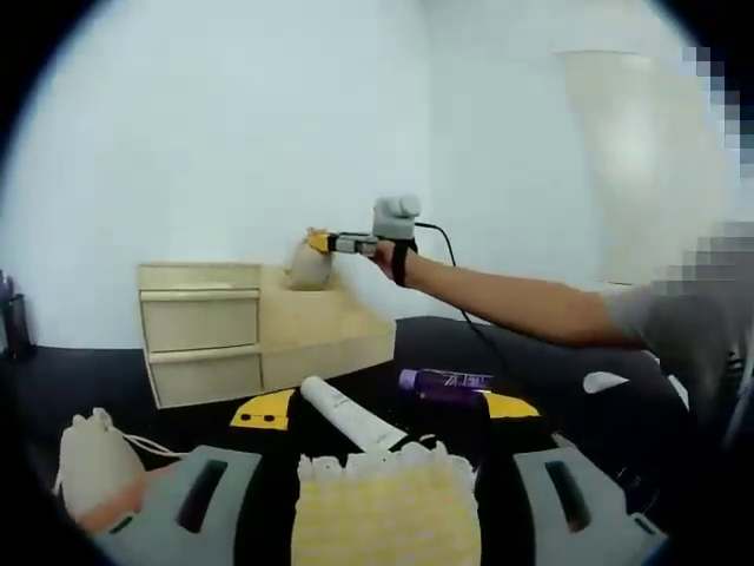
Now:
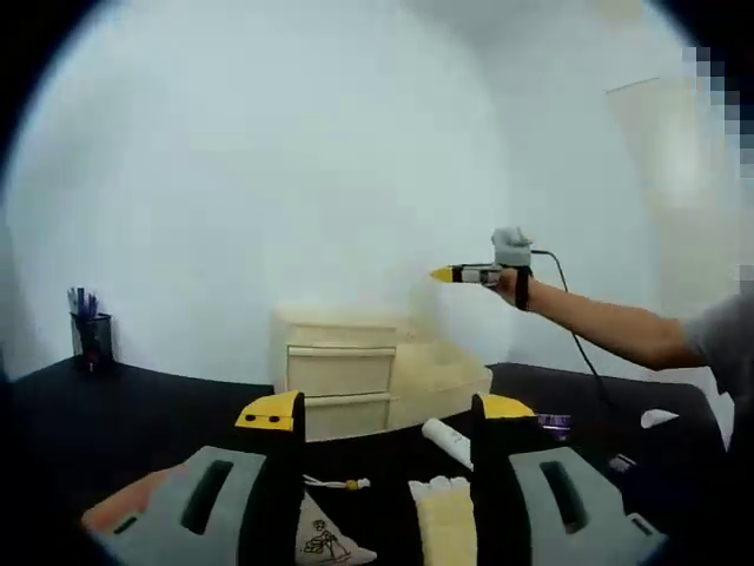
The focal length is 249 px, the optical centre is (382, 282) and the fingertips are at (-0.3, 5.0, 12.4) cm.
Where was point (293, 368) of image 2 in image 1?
[147, 317]
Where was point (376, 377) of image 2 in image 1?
[242, 326]
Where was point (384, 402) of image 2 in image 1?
[255, 358]
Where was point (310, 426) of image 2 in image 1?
[164, 387]
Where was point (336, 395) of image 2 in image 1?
[195, 349]
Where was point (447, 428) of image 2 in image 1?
[329, 389]
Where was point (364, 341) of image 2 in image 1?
[226, 281]
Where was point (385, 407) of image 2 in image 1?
[258, 364]
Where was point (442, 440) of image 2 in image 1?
[321, 403]
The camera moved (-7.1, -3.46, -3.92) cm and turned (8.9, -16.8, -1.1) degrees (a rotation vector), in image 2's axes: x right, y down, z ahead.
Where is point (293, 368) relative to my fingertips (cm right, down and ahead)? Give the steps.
In image 1: (147, 317)
Lens distortion: too large to triangulate
Estimated depth ~ 24.1 cm
Right of the camera ~ -9.3 cm
Down from the camera ~ 9.1 cm
From the fingertips = (right, down, depth) - fingertips = (-9.3, 9.1, 24.1) - (-0.3, 5.0, 12.4) = (-9.0, 4.1, 11.7) cm
Between the fingers? no
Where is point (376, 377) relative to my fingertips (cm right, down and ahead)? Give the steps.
In image 1: (242, 326)
Lens distortion: too large to triangulate
Estimated depth ~ 28.7 cm
Right of the camera ~ -0.7 cm
Down from the camera ~ 11.5 cm
From the fingertips = (right, down, depth) - fingertips = (-0.7, 11.5, 28.7) - (-0.3, 5.0, 12.4) = (-0.4, 6.5, 16.3) cm
Between the fingers? no
